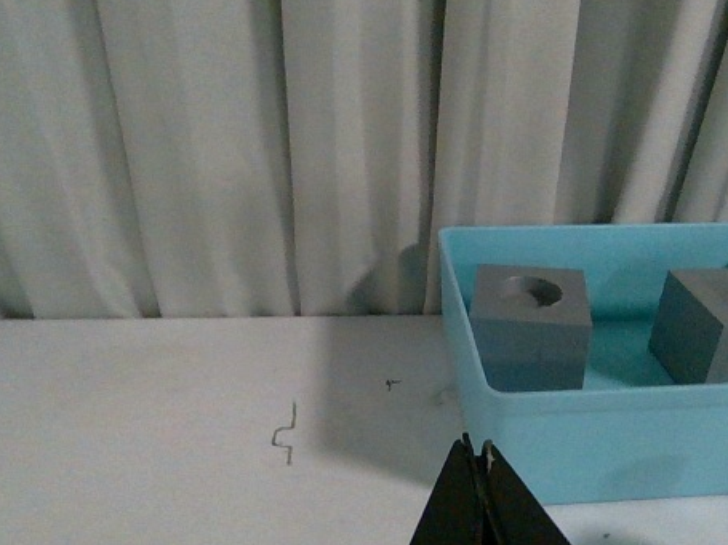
1. Give me the depth of the surface at <703, 251>. In centimetres, please. Round it. Spell it out.
Fifty-eight centimetres.
2. Give me the depth of the surface at <677, 440>. In centimetres, please. Round it. Spell it out.
Thirty-eight centimetres.
3. Give me the depth of the surface at <391, 344>. In centimetres, please. Round it. Spell it out.
Fifty-nine centimetres.
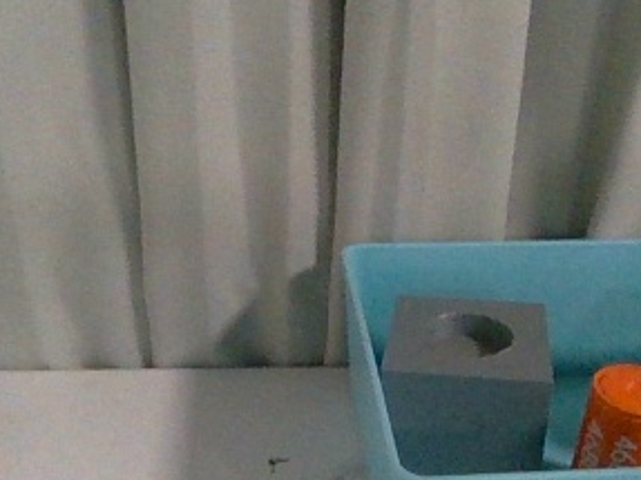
4. Give me the depth of the surface at <481, 235>. In centimetres, please. Round it. Spell it out.
Fifty-eight centimetres.
5. Give me the depth of the surface at <503, 324>. In centimetres, please. Round it. Spell it out.
Fifty-one centimetres.
6. Give me the depth of the surface at <619, 472>. In centimetres, please. Round it. Spell it out.
Thirty-six centimetres.
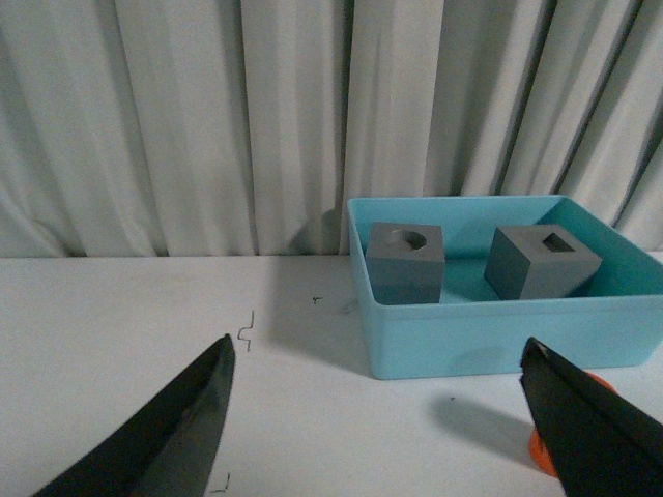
7. Give me the depth of the surface at <564, 324>. In centimetres, please. Round it. Spell it out.
Thirty-nine centimetres.
8. Give me the depth of the surface at <212, 74>. In centimetres, please. Round it. Spell it out.
Forty-nine centimetres.
9. Give me the depth of the surface at <39, 75>. In centimetres, please. Round it. Spell it out.
Forty-seven centimetres.
